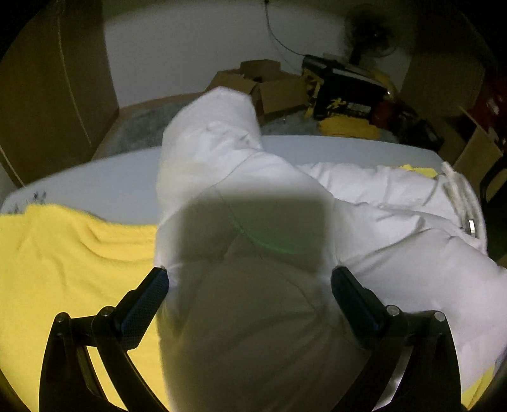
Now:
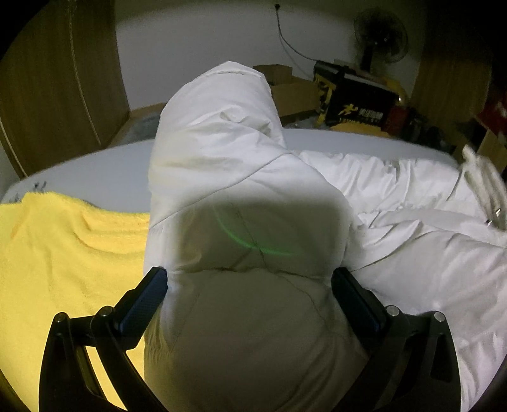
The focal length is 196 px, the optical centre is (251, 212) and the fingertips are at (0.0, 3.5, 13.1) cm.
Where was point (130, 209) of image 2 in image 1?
[134, 221]
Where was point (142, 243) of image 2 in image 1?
[149, 252]
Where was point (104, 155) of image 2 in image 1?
[103, 164]
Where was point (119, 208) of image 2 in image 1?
[124, 220]
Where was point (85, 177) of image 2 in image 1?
[85, 189]
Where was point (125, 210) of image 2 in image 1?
[130, 222]
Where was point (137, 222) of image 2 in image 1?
[142, 233]
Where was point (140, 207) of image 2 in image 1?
[142, 219]
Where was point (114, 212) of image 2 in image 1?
[119, 224]
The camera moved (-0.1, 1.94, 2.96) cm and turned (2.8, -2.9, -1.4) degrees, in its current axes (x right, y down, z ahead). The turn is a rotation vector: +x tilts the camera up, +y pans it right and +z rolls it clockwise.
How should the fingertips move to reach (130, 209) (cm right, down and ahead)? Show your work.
In image 1: (134, 221)
Lens distortion: noticeable, but triangulation still works here
Without the rotation = (134, 221) rotated by (-2.8, 2.9, 1.4) degrees = (146, 228)
Parallax in y = 228 - 209 = 19 px
Pixels from centre = 228 - 212 = 16 px
Depth = (focal length * move down - pixels from centre * move ahead) / parallax = (196 * 1.94 - 16 * 2.96) / 19 = (380.24 - 47.36) / 19 = 332.88 / 19 = 17.5 cm
Right of the camera: about -12.6 cm
Down from the camera: about -0.4 cm
From the fingertips = (right, down, depth) - fingertips = (-12.6, -0.4, 17.5) - (0.0, 3.5, 13.1) = (-12.6, -3.9, 4.4) cm
Between the fingers? no
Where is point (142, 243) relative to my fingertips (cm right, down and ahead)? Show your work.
In image 1: (149, 252)
Lens distortion: noticeable, but triangulation still works here
Without the rotation = (149, 252) rotated by (-2.8, 2.9, 1.4) degrees = (159, 259)
Parallax in x = 159 - 142 = 17 px
Pixels from centre = 159 - 251 = -92 px
Depth = (focal length * move right - pixels from centre * move ahead) / parallax = (196 * (-0.1) - (-92) * 2.96) / 17 = (-19.6 - (-272.32)) / 17 = 252.72 / 17 = 14.9 cm
Right of the camera: about -9.5 cm
Down from the camera: about 2.7 cm
From the fingertips = (right, down, depth) - fingertips = (-9.5, 2.7, 14.9) - (0.0, 3.5, 13.1) = (-9.5, -0.8, 1.8) cm
Between the fingers? no
